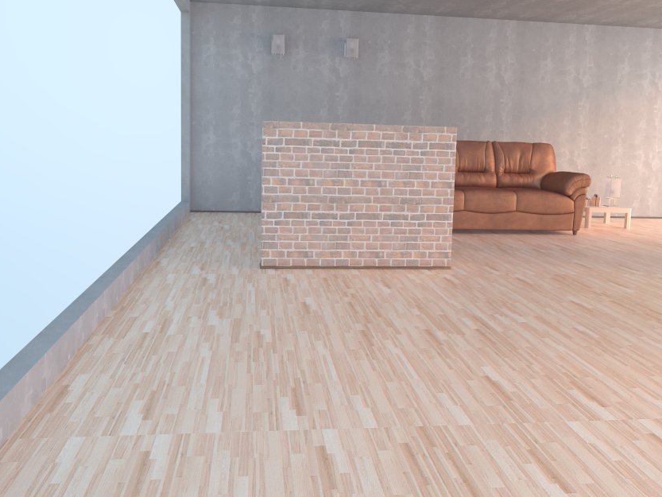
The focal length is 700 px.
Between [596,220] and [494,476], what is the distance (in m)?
7.44

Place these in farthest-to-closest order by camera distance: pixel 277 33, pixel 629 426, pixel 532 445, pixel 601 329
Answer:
pixel 277 33 > pixel 601 329 > pixel 629 426 > pixel 532 445

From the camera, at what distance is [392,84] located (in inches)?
340

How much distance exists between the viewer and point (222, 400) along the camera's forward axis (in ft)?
8.53

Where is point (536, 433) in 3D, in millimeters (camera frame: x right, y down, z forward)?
(685, 618, 2348)

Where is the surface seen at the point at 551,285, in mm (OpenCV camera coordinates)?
(1502, 254, 4746)

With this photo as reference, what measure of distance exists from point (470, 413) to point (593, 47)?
7.61 meters

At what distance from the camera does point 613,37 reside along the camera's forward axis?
8830 mm

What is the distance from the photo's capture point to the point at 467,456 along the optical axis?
2.18 metres

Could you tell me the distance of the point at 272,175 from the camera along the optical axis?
5018 millimetres

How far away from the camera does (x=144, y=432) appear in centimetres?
232

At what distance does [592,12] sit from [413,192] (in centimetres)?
435

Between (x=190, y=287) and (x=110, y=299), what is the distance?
670mm

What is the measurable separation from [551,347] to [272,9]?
246 inches

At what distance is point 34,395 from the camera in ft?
8.32

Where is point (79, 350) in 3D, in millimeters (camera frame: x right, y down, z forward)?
(-1100, 445, 3153)

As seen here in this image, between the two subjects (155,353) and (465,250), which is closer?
(155,353)

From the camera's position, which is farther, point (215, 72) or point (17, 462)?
point (215, 72)

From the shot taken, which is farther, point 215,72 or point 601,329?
point 215,72

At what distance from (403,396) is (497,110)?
6.82 m

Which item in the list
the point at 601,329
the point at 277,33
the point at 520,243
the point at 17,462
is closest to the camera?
the point at 17,462

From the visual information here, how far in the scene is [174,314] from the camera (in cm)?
379

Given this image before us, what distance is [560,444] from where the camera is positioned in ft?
7.44
